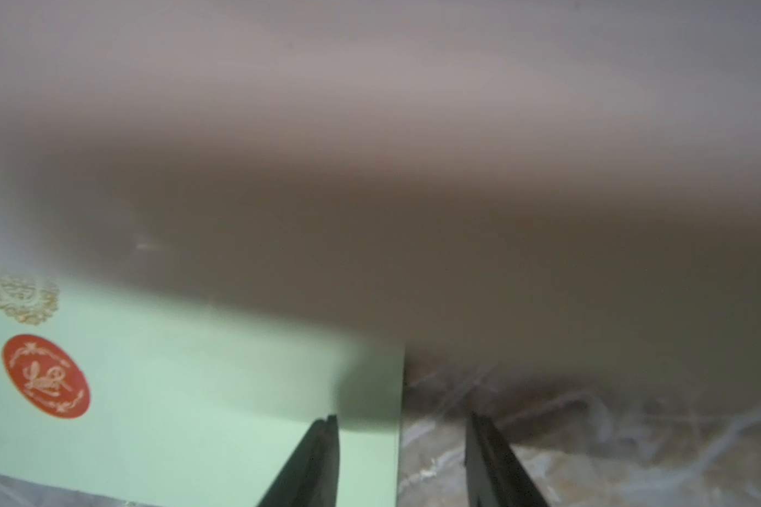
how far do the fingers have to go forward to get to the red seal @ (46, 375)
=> 2.2 cm.
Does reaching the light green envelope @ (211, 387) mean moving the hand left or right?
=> Left.
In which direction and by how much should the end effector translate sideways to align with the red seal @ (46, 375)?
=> Left 11.4 cm.
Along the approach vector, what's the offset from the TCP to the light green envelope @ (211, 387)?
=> 1.4 cm.
